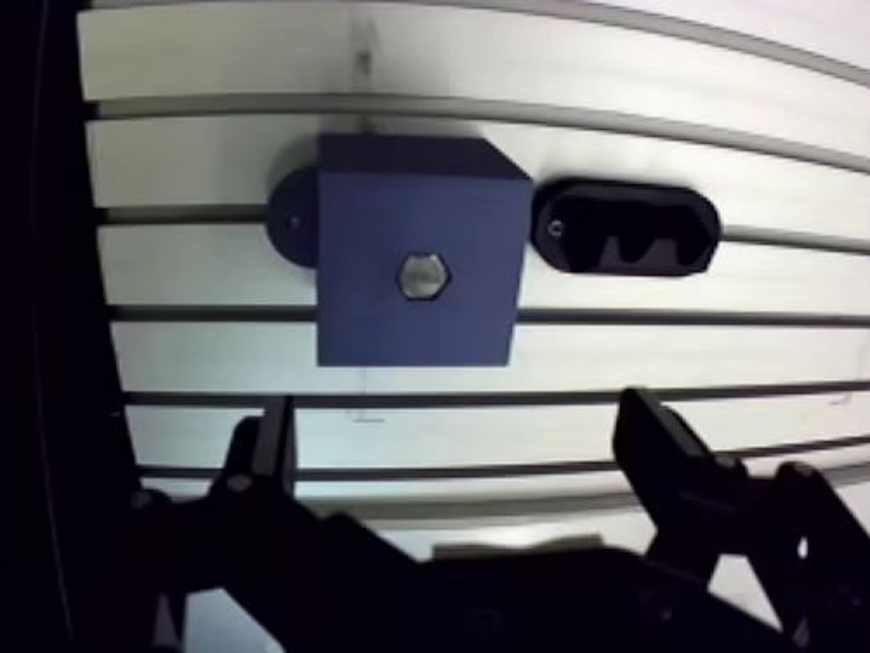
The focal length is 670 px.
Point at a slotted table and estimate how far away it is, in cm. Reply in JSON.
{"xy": [756, 348], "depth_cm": 34.1}
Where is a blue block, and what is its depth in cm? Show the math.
Position in the image: (412, 278)
Opposite edges: (320, 250), (523, 253)
Apparent size = sqrt((523 - 320)^2 + (253 - 250)^2) = 203 px
Physical size: about 7.3 cm
Distance from the camera = focal length * physical size / apparent size = 670 * 7.3 / 203 = 24.1 cm
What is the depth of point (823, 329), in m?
0.34
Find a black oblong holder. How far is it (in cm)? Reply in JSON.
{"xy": [624, 228], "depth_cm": 27.2}
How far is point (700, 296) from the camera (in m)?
0.32
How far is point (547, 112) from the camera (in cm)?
28.4
